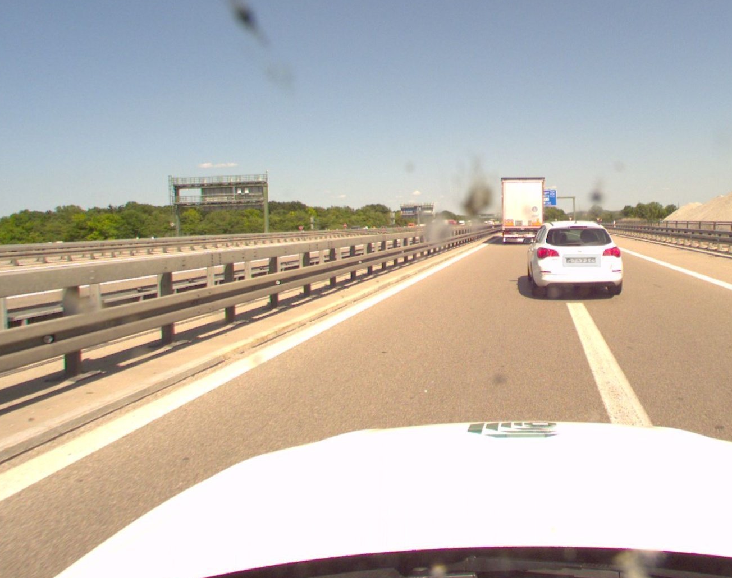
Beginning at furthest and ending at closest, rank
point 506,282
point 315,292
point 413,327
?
1. point 506,282
2. point 315,292
3. point 413,327

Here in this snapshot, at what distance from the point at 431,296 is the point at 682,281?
19.6 ft

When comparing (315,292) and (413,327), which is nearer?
(413,327)

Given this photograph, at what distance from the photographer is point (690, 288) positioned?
1033 centimetres

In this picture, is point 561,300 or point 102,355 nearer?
point 102,355

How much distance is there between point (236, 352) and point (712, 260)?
633 inches

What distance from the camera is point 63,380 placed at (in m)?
5.90

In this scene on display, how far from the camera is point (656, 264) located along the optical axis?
1595 centimetres

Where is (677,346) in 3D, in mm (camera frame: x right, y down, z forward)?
(3576, 714, 5771)

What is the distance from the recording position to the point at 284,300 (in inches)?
431

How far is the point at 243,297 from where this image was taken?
8.10 metres

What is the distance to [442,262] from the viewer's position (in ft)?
64.1

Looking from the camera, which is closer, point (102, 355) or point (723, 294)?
point (102, 355)

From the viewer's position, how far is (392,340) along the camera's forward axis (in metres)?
7.19

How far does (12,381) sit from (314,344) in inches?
110

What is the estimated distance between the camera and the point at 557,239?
9055mm

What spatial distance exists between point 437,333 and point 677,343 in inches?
122

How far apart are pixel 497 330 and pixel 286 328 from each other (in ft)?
9.60

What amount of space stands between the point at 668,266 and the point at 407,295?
364 inches

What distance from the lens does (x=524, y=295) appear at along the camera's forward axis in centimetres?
1046

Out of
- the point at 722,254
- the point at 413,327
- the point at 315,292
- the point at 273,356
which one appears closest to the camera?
the point at 273,356

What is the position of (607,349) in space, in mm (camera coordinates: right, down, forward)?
(2753, 722, 5919)

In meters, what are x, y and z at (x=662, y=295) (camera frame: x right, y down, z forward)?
(5.61, 0.22, 9.49)
